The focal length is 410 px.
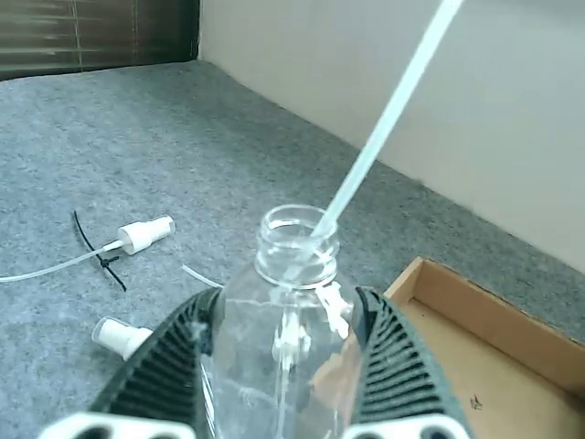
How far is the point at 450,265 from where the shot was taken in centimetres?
38.7

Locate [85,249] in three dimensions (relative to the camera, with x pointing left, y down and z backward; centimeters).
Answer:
(17.2, 2.3, -32.7)

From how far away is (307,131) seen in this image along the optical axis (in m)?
0.567

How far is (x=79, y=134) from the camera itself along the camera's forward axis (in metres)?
0.460

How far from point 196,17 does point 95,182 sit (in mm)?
409

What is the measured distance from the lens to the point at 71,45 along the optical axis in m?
0.585

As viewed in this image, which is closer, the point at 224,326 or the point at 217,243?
the point at 224,326

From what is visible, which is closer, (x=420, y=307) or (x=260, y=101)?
(x=420, y=307)

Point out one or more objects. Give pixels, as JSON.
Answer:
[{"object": "clear round glass bottle", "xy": [284, 339]}]

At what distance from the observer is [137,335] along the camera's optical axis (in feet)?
0.820

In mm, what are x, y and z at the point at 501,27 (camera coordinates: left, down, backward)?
(-191, -185, -398)

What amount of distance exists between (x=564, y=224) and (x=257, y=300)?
0.417m

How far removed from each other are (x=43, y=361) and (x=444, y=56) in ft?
1.468

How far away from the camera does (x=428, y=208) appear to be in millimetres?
461

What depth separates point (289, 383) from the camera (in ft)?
0.347

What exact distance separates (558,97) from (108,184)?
0.434 meters

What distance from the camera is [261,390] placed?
0.107 metres

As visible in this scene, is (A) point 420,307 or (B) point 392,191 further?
(B) point 392,191
